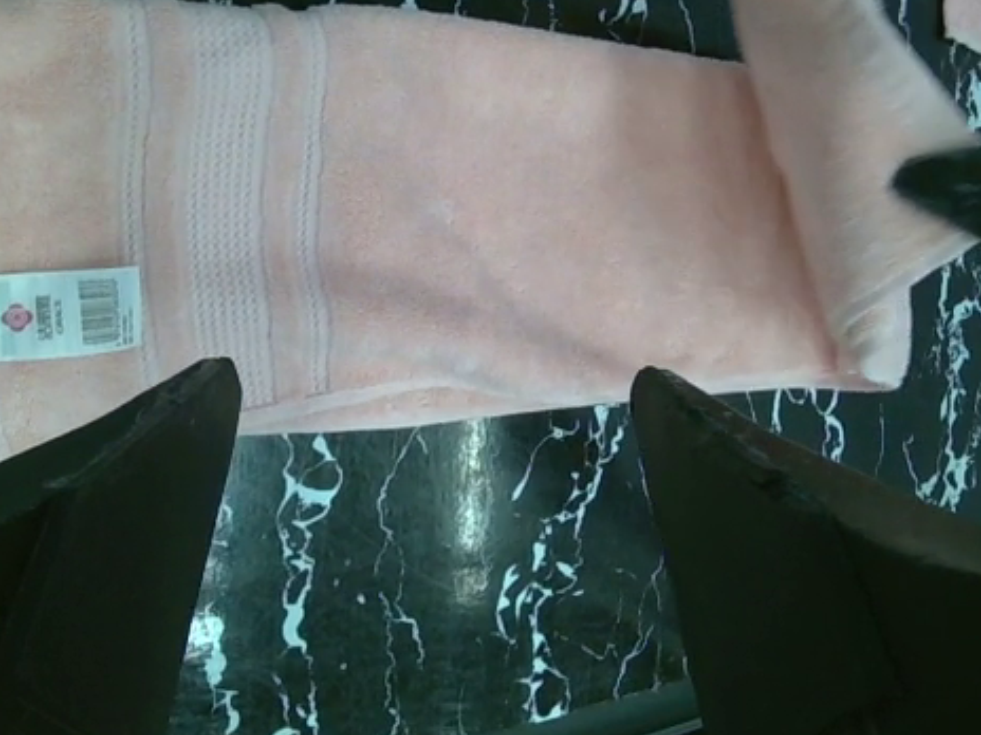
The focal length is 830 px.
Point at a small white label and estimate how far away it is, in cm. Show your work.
Position in the image: (45, 315)
Edges: (60, 273), (65, 355)
Apparent size = √((65 − 60)² + (355 − 273)²) = 82 px
Real size ≈ 2.8 cm
Distance from the camera = focal length × real size / apparent size = 830 × 2.8 / 82 = 28.3 cm
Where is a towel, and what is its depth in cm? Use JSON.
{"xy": [421, 216], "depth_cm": 33.7}
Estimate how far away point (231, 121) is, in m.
0.294
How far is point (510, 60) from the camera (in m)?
0.348
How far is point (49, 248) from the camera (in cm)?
27.5
